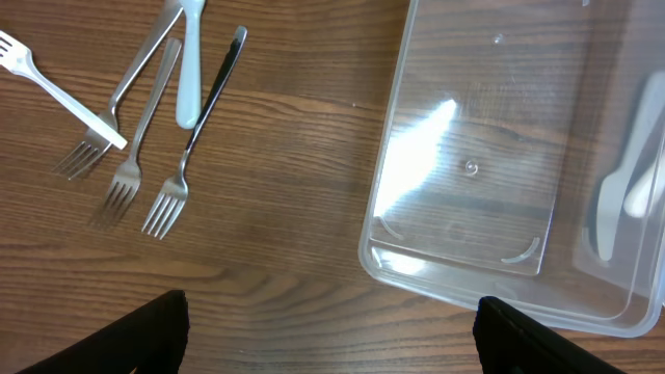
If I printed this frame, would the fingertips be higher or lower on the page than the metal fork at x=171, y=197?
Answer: lower
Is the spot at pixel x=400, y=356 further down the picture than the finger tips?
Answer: yes
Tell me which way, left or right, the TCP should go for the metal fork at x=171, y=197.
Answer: left
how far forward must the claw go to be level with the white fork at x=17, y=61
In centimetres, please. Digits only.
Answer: 24.8
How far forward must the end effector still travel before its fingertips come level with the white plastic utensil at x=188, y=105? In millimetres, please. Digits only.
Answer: 231
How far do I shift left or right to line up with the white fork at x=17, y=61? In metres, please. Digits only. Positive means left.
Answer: 0.284
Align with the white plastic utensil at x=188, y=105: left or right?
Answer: left
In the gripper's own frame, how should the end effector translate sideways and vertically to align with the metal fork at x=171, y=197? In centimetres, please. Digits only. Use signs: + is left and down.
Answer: 14.4, 6.8
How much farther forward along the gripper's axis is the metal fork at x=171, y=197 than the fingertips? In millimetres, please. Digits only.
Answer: 195
